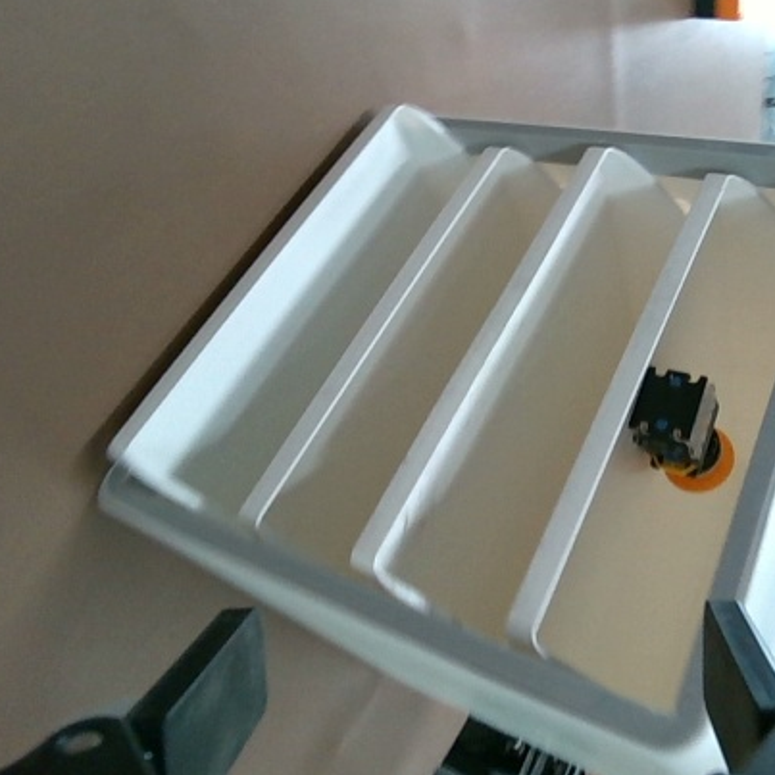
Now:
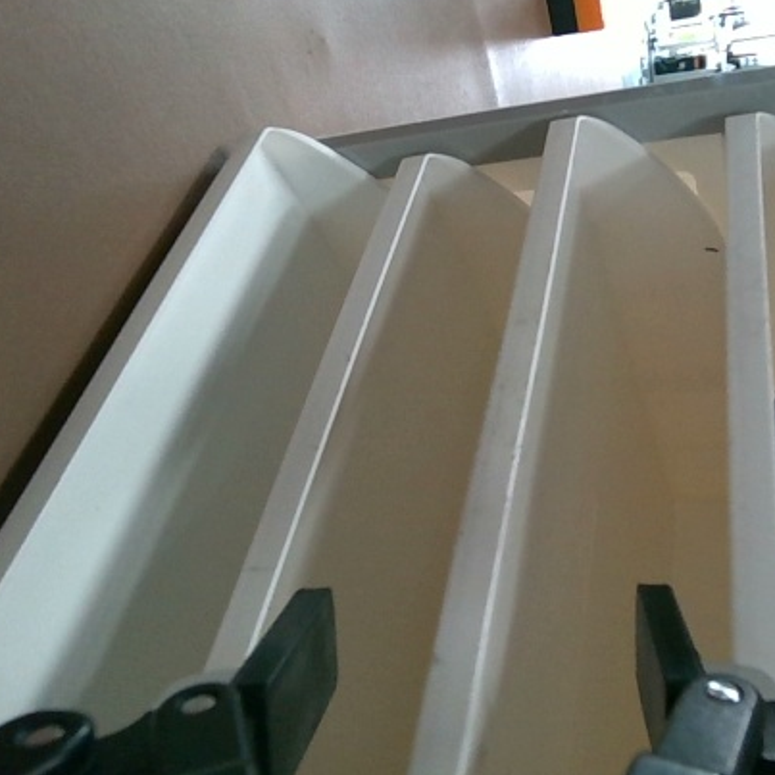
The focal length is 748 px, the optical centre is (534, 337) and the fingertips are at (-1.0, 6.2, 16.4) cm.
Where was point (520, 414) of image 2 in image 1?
[495, 343]
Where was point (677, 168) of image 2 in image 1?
[676, 196]
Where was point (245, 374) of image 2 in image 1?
[352, 267]
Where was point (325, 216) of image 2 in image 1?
[429, 171]
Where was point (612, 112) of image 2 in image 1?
[634, 149]
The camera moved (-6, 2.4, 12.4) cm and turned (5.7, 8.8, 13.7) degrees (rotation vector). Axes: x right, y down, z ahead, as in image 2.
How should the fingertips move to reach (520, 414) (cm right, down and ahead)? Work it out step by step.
Same point in image 1: (495, 343)
Lens distortion: small
Corrected for the turn = (495, 343) rotated by (-5.7, -8.8, -13.7) degrees = (390, 441)
Shift in x = 390 - 520 = -130 px
Pixels from centre = 390 - 534 = -144 px
Depth = (focal length * move right - pixels from centre * move ahead) / shift = (748 * (-6) - (-144) * 12.4) / (-130) = (-4488 - (-1785.6)) / (-130) = -2702.4 / (-130) = 20.8 cm
Right of the camera = (x - centre x) * depth / focal length = (520 - 534) * 20.8 / 748 = -0.4 cm
Down from the camera = (y - centre y) * depth / focal length = (414 - 337) * 20.8 / 748 = 2.1 cm
Offset = (right, down, depth) - fingertips = (-0.4, 2.1, 20.8) - (-1.0, 6.2, 16.4) = (0.6, -4.1, 4.4) cm
Would the fingertips close on that exact spot? no
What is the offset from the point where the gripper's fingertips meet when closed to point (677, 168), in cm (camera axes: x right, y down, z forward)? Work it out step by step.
Same point in image 1: (676, 196)
Lens distortion: small
Corrected for the turn = (676, 196) rotated by (-5.7, -8.8, -13.7) degrees = (532, 258)
Shift in x = 532 - 677 = -145 px
Pixels from centre = 532 - 534 = -2 px
Depth = (focal length * move right - pixels from centre * move ahead) / shift = (748 * (-6) - (-2) * 12.4) / (-145) = (-4488 - (-24.8)) / (-145) = -4463.2 / (-145) = 30.8 cm
Right of the camera = (x - centre x) * depth / focal length = (677 - 534) * 30.8 / 748 = 5.9 cm
Down from the camera = (y - centre y) * depth / focal length = (168 - 337) * 30.8 / 748 = -7.0 cm
Offset = (right, down, depth) - fingertips = (5.9, -7.0, 30.8) - (-1.0, 6.2, 16.4) = (6.9, -13.2, 14.4) cm
Would the fingertips close on that exact spot? no
